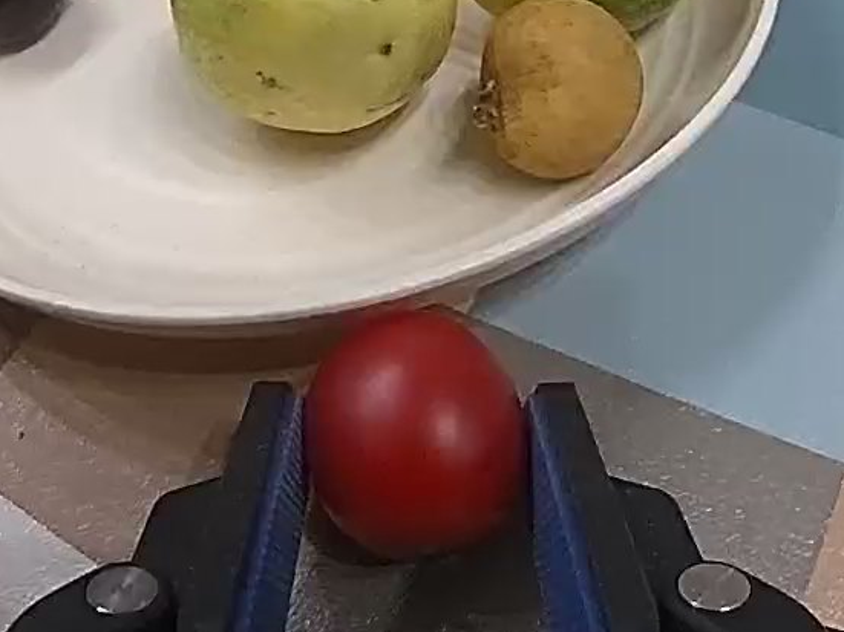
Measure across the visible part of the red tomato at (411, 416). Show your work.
Real size ≈ 3.3 cm
Opposite edges: (392, 312), (437, 554)
Size in the image = sqrt((437 - 392)^2 + (554 - 312)^2) = 246 px
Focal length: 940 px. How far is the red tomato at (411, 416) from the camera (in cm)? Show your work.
Depth = focal length * real size / size in the image = 940 * 3.3 / 246 = 12.6 cm
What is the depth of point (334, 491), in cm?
11.9
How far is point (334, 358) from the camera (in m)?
0.127
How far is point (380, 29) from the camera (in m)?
0.155
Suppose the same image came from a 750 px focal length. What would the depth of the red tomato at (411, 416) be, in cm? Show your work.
Depth = focal length * real size / size in the image = 750 * 3.3 / 246 = 10.1 cm
